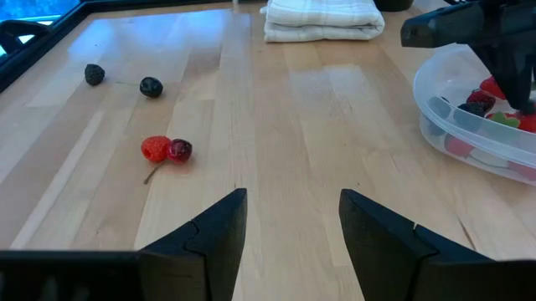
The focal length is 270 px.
In order to be centred horizontally, the red cherry at x=179, y=149 would have to be shifted to the right.
Since the blackberry at x=94, y=72 won't move, the red cherry at x=179, y=149 must go to the left in the image to meet it.
To reach the horizontal middle of the picture, the dark berry at x=152, y=87 must slide right.
The dark berry at x=152, y=87 is the target; the vertical direction the red cherry at x=179, y=149 needs to travel in the image is up.
The red cherry at x=179, y=149 is the target; the vertical direction the blackberry at x=94, y=72 needs to travel in the image is down.
